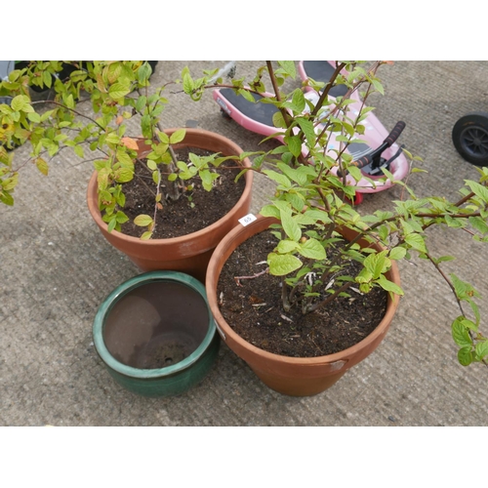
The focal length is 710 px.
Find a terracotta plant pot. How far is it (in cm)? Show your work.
Location: (278, 364)
Endpoints: (210, 264), (343, 374)
Size in pixels = √((343 − 210)² + (374 − 264)²) = 173 px
True size ≈ 32.7 cm
Distance = focal length × true size / size in pixels = 710 × 32.7 / 173 = 134.2 cm
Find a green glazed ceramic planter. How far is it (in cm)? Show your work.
Location: (156, 334)
Endpoints: (156, 395), (157, 271)
Size in pixels = √((157 − 156)² + (395 − 271)²) = 124 px
True size ≈ 27.6 cm
Distance = focal length × true size / size in pixels = 710 × 27.6 / 124 = 158.0 cm
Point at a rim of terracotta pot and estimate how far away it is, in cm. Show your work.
Location: (247, 345)
Endpoints: (208, 273), (374, 340)
Size in pixels = √((374 − 208)² + (340 − 273)²) = 179 px
True size ≈ 35.7 cm
Distance = focal length × true size / size in pixels = 710 × 35.7 / 179 = 141.6 cm
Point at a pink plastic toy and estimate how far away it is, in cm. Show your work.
Location: (360, 151)
Endpoints: (216, 89), (407, 165)
Size in pixels = √((407 − 216)² + (165 − 89)²) = 206 px
True size ≈ 57.3 cm
Distance = focal length × true size / size in pixels = 710 × 57.3 / 206 = 197.5 cm
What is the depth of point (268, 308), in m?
1.442
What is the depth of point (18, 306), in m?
1.719
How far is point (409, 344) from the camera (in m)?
1.628
